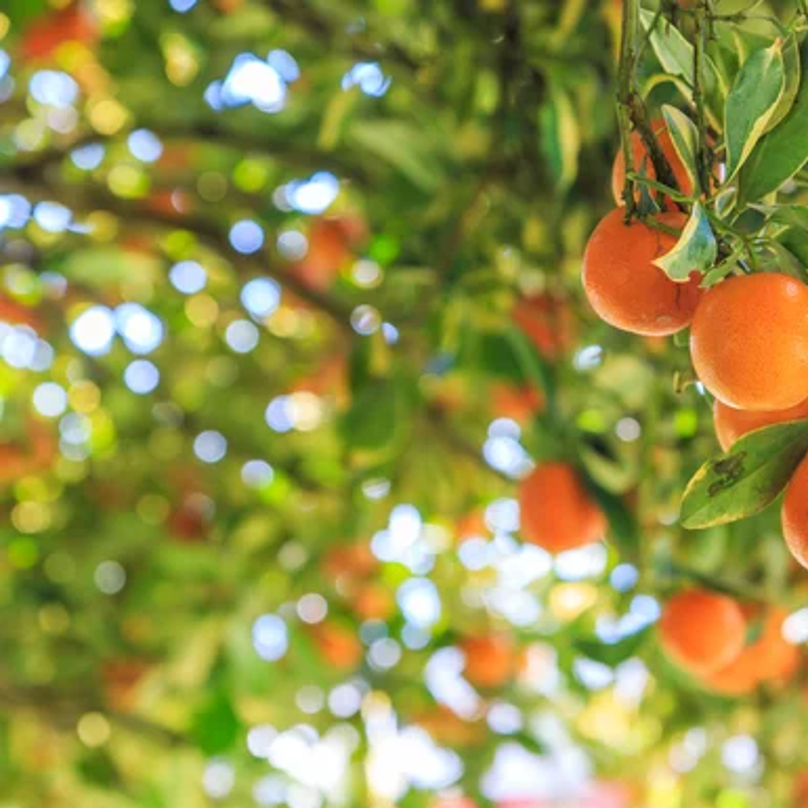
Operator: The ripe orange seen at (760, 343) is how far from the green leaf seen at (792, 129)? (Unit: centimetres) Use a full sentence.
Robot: The green leaf seen at (792, 129) and the ripe orange seen at (760, 343) sit about 12.4 cm from each other.
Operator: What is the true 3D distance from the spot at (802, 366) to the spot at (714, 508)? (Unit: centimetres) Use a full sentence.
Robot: The straight-line distance between the spot at (802, 366) and the spot at (714, 508) is 11.1 cm.
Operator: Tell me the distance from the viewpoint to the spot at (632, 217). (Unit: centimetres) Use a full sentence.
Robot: Along the camera's viewing axis, the spot at (632, 217) is 89.1 cm out.
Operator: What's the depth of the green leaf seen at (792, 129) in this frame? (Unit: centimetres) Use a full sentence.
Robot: The green leaf seen at (792, 129) appears at a camera distance of 89.3 cm.
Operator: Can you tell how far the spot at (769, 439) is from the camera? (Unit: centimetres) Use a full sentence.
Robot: The depth of the spot at (769, 439) is 92.2 cm.
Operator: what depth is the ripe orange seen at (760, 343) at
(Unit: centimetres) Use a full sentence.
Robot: The camera sees the ripe orange seen at (760, 343) at a depth of 83.1 cm.
